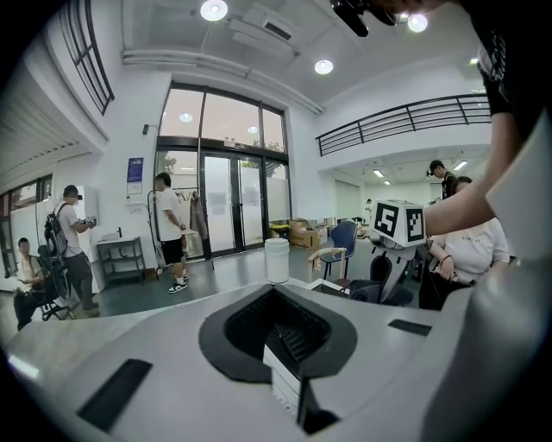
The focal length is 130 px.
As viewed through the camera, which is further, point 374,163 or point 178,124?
point 374,163

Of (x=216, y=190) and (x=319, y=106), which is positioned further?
(x=319, y=106)

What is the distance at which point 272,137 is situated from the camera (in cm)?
350.2

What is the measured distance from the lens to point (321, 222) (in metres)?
4.021

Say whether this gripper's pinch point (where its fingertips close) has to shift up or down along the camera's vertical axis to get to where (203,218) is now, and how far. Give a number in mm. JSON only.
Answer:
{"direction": "up", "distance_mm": 104}

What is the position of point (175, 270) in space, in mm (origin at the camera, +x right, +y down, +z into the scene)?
(-1333, 677, 1503)

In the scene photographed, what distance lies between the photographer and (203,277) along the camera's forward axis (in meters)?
1.920

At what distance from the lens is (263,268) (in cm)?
228.2

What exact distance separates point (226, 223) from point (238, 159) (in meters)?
1.590

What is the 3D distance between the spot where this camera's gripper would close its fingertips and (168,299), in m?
1.976

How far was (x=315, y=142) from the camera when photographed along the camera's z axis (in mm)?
4084

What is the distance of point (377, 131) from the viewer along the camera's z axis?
2.583 meters

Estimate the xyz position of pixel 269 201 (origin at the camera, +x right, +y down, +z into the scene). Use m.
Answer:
(-0.069, -0.557, 3.557)

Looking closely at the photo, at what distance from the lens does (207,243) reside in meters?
2.657

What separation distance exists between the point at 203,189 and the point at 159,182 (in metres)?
1.172

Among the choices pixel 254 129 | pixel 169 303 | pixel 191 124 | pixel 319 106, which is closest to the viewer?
pixel 169 303

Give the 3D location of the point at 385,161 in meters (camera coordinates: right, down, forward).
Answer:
(3.601, -1.897, 3.131)

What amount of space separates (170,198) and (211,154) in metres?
1.700

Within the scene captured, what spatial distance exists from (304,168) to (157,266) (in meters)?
4.377

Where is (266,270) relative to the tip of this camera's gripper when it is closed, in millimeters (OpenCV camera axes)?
(-111, 796, 2071)

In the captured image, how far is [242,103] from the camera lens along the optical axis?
289.0 cm

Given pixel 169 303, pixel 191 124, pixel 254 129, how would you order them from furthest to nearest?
pixel 254 129 → pixel 191 124 → pixel 169 303

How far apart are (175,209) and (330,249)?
6.141 feet

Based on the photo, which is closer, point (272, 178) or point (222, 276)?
point (222, 276)

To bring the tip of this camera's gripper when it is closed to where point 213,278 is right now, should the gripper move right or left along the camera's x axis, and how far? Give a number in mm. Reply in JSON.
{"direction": "left", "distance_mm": 951}

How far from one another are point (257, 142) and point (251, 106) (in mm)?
1207

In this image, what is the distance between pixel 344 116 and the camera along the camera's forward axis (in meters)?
3.214
